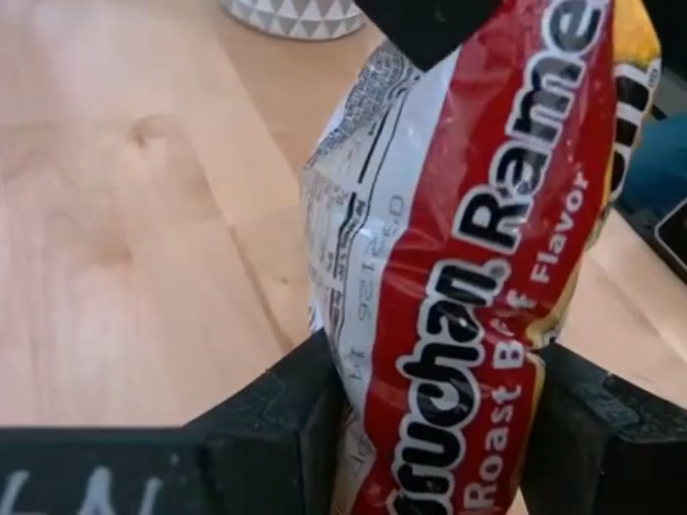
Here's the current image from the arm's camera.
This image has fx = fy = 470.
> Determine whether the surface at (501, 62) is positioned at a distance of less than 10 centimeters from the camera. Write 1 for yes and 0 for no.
1
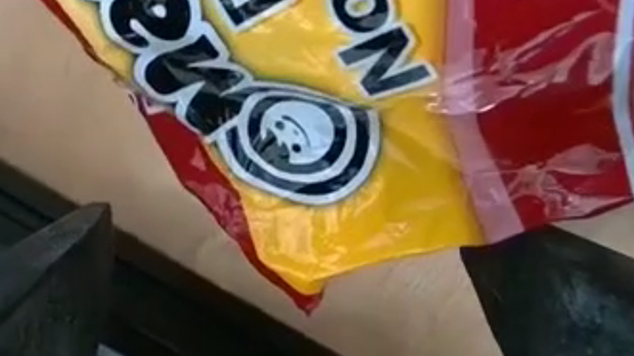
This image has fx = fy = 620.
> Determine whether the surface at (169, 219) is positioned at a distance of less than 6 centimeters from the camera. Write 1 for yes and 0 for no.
0
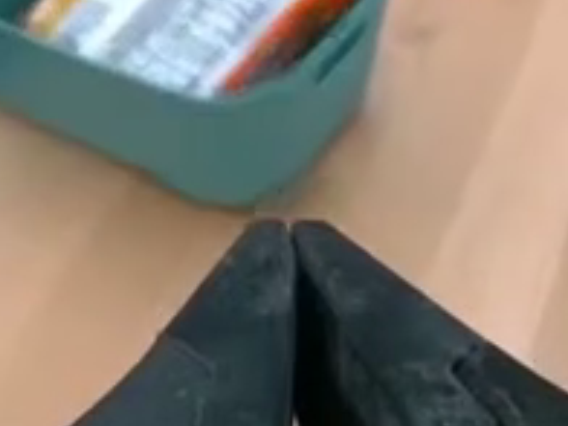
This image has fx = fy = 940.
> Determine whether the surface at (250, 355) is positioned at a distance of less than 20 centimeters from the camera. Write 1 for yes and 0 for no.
1
